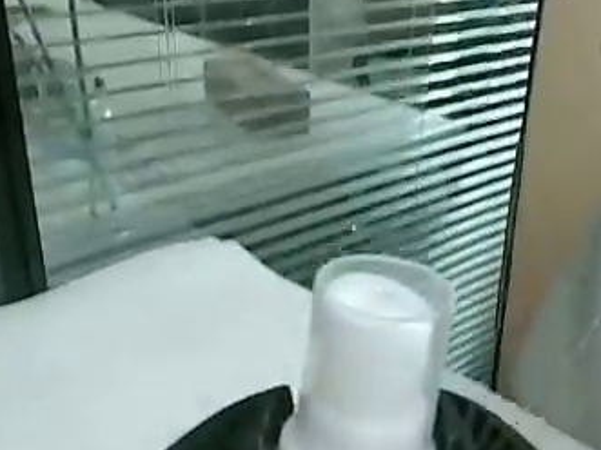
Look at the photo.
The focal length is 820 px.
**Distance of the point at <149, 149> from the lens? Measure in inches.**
Around 27.5 inches

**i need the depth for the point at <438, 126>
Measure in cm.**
Around 89.7 centimetres

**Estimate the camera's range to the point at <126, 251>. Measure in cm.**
Around 71.8 centimetres

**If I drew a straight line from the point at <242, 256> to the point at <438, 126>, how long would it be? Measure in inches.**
Around 11.2 inches

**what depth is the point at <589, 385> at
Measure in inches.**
Around 19.2 inches

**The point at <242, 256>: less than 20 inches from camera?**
No

